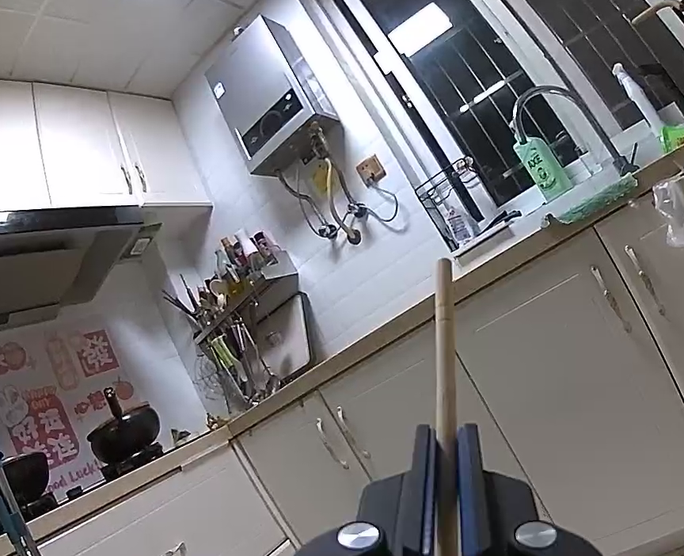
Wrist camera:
From the viewpoint of this photo, point [542, 24] is one hundred forty-two centimetres away.
In camera coordinates, point [103, 343] has a depth of one hundred seventy-nine centimetres.
The scene depth at point [643, 314] is seventy-six centimetres.
From where the picture was taken, point [654, 278] is about seventy-four centimetres away.
In camera coordinates, point [404, 36] has a depth of one hundred seventy-two centimetres.
Measured from the camera, point [256, 249] is one hundred eighty-two centimetres away.
The scene depth at point [241, 367] is one hundred eighty-two centimetres.
